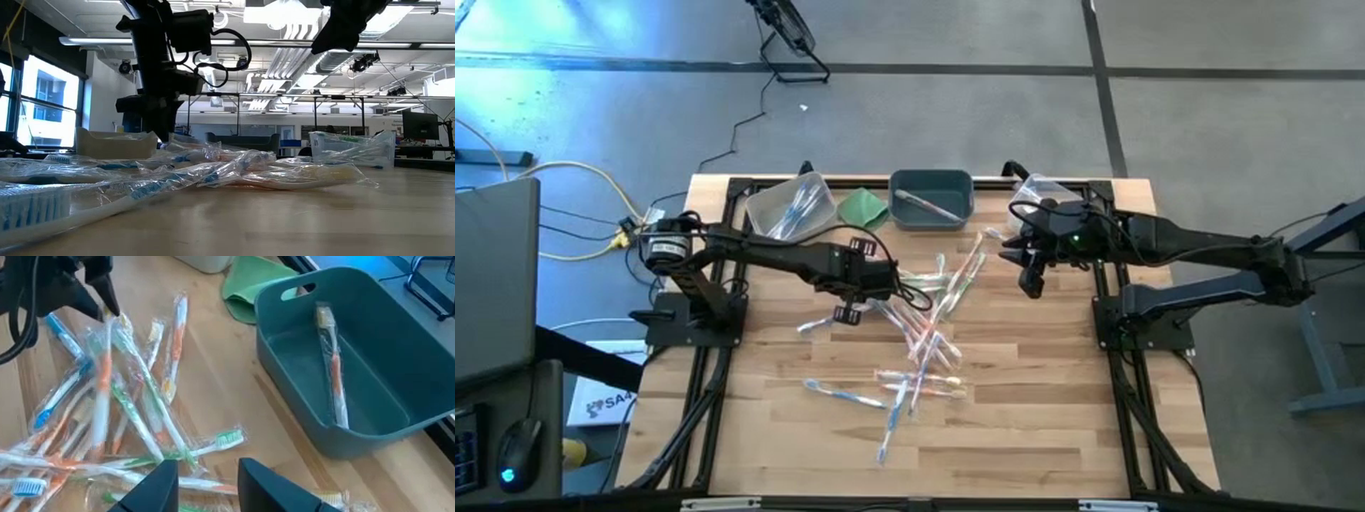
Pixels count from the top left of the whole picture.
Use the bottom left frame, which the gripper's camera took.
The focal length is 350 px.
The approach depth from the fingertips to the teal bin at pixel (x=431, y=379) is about 24cm.
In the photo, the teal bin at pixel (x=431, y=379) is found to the right of the gripper.
